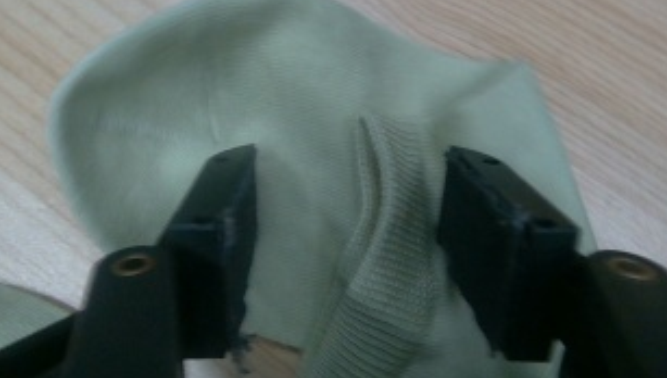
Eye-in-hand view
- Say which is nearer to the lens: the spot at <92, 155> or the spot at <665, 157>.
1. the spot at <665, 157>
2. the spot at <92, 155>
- 2
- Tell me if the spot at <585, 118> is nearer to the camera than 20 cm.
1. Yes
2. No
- 1
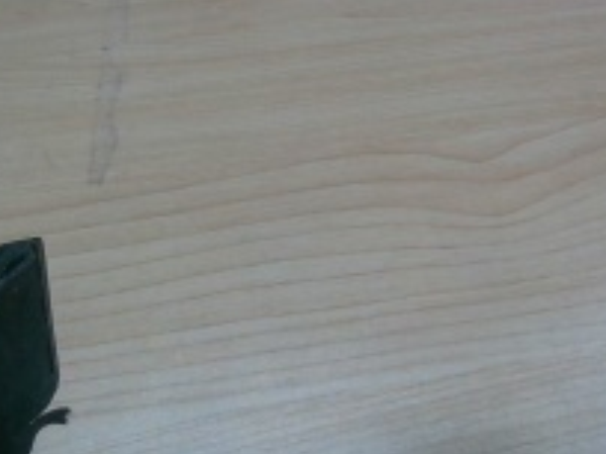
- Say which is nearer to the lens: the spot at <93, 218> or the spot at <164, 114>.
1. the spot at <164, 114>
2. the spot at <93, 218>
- 2
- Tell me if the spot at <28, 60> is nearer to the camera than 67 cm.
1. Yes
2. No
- 1
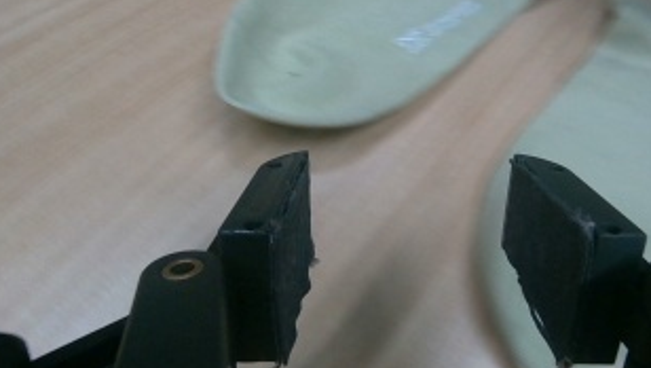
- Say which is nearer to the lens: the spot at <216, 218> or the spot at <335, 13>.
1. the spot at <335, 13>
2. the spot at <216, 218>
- 2
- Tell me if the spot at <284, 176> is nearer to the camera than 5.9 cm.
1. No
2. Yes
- 1
